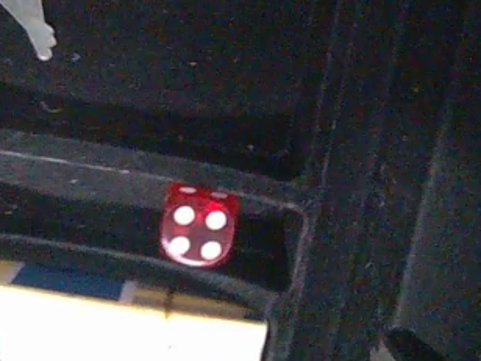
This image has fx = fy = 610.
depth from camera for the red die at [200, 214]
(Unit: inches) 5.4 inches
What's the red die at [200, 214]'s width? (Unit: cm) 1.6 centimetres
